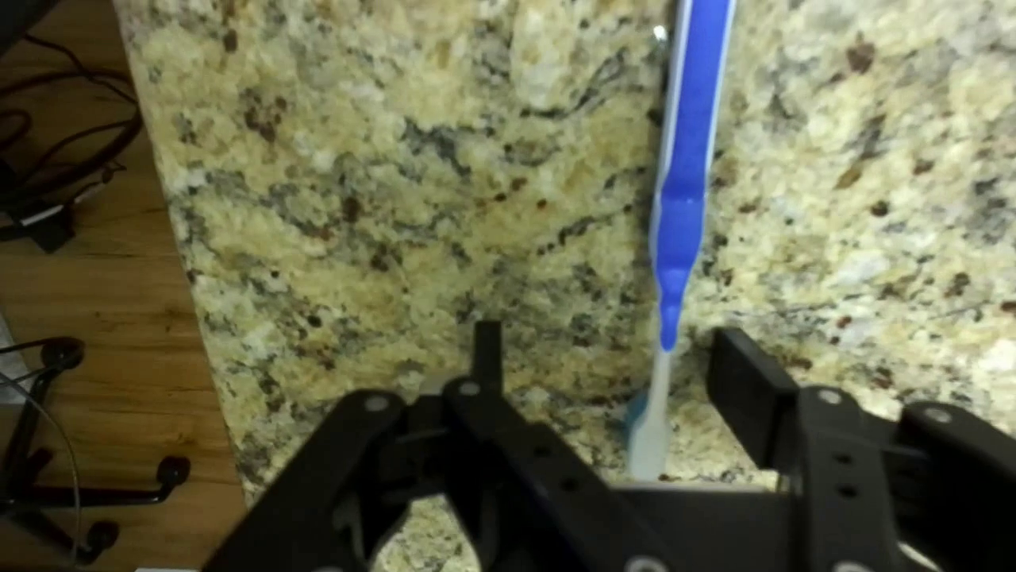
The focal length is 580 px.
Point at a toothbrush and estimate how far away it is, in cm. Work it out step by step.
Position in the image: (679, 225)
Edges: (650, 235), (701, 242)
Size in the image = sqrt((701 - 650)^2 + (242 - 235)^2) = 51 px
Actual size: about 1.2 cm
Depth = focal length * actual size / size in the image = 580 * 1.2 / 51 = 13.6 cm
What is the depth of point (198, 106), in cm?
14.3
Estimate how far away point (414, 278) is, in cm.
16.1
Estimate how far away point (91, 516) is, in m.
1.613
